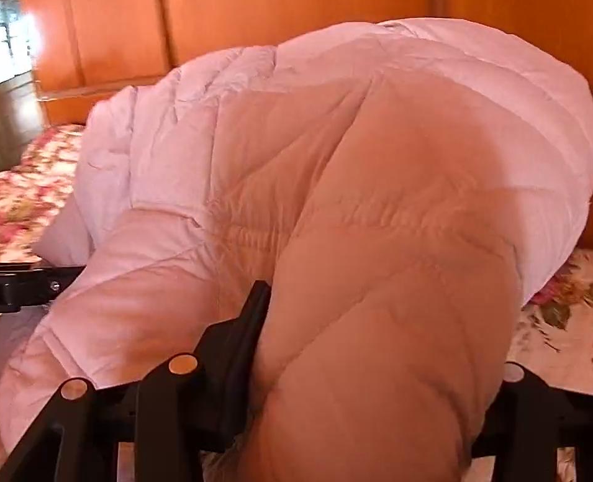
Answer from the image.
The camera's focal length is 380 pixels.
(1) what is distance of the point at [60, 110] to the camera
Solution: The point at [60, 110] sits about 85.8 centimetres away.
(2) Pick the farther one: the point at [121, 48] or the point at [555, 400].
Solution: The point at [121, 48], it's more distant.
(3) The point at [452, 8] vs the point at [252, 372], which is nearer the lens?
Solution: Should be the point at [252, 372].
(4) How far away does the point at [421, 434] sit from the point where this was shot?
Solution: Somewhere near 6.2 centimetres.
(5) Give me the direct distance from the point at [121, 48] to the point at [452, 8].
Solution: ~56.0 centimetres
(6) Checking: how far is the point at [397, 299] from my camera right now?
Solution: I'd estimate 7.7 centimetres.
